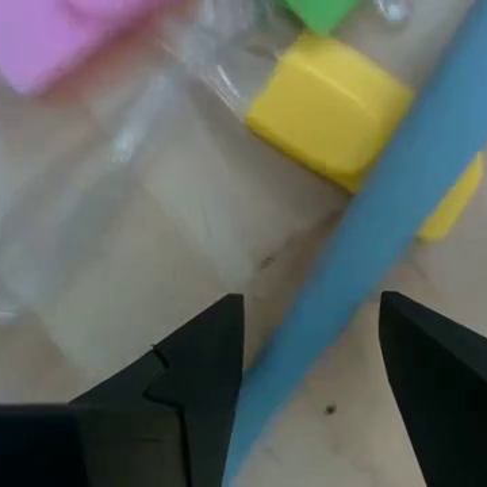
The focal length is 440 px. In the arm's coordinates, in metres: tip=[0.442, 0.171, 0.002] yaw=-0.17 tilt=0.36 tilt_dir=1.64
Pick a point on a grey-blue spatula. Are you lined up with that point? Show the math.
Grey-blue spatula: at (391, 203)
Where the gripper would land: (322, 317)
Gap right in the picture: about 0.016 m
Gap up in the picture: about 0.028 m
Picture right, in the arm's axes = (cos(yaw), sin(yaw)) = (cos(-0.17), sin(-0.17)) = (0.986, -0.169)
Picture up, in the arm's axes = (-sin(yaw), cos(yaw)) = (0.169, 0.986)
Move = gap right * picture right + gap up * picture up = 0.016 * (0.986, -0.169) + 0.028 * (0.169, 0.986) = (0.021, 0.025) m
Goal = tip + move = (0.442, 0.171) + (0.021, 0.025) = (0.463, 0.196) m
Length of the move = sqrt(0.021^2 + 0.025^2) = 0.033 m
Lined up (within 0.02 m)? 0.033 >= 0.02, so no
